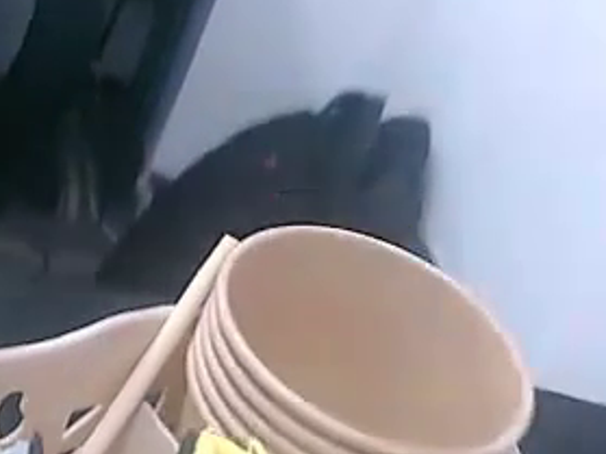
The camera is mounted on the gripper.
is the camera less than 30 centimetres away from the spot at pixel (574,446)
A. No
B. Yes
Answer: A.
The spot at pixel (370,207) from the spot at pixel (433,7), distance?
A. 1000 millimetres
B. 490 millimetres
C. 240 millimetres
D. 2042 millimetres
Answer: C.
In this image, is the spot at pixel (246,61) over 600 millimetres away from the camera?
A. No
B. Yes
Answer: B.
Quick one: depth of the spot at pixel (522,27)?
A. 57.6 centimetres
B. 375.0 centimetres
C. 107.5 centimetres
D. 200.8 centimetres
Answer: C.
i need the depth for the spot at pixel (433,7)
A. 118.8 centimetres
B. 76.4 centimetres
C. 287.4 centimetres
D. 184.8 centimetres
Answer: A.
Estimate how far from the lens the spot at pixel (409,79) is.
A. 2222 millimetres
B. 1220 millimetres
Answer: B.
